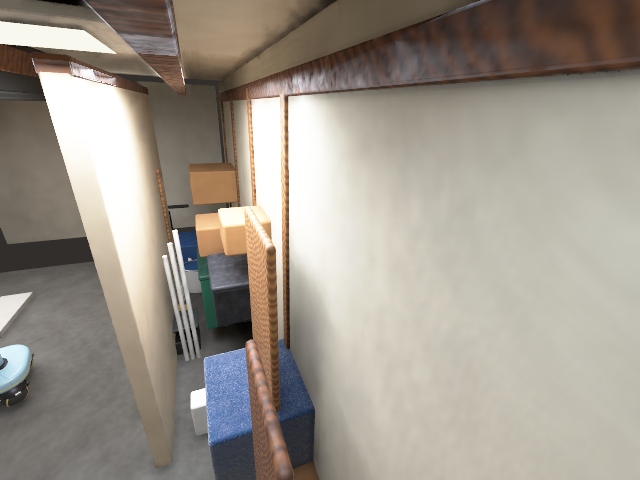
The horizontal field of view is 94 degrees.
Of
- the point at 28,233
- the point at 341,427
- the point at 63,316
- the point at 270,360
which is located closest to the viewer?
the point at 341,427

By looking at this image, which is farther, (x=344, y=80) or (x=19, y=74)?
(x=19, y=74)

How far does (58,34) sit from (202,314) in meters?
2.814

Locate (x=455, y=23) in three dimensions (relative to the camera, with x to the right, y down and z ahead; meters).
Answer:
(0.202, -0.323, 0.448)

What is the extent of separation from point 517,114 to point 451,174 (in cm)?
13.3

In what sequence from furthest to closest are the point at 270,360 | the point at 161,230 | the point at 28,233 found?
the point at 28,233, the point at 161,230, the point at 270,360

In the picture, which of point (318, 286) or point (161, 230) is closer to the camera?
point (318, 286)

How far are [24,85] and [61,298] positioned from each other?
2.902 meters

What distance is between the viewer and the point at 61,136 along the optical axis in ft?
3.719

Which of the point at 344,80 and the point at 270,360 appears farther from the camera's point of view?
the point at 270,360

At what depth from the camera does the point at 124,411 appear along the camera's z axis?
230.0cm

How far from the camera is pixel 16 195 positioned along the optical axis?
4647 mm

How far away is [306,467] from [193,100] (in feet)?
17.538

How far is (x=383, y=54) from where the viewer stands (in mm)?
617

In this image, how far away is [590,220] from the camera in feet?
1.109

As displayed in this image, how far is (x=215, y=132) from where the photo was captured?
534.1 centimetres

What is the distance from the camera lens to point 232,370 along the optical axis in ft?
5.542

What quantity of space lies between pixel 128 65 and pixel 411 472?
354.7 centimetres

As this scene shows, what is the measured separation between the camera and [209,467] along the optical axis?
196.5cm

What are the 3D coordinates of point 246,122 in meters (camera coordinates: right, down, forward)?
(-0.573, -0.915, 2.338)

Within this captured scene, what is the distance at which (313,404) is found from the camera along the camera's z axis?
1506 millimetres

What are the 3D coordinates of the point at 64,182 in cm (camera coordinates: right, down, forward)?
(-409.3, -92.1, 480.9)

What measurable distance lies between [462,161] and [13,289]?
5.208 metres
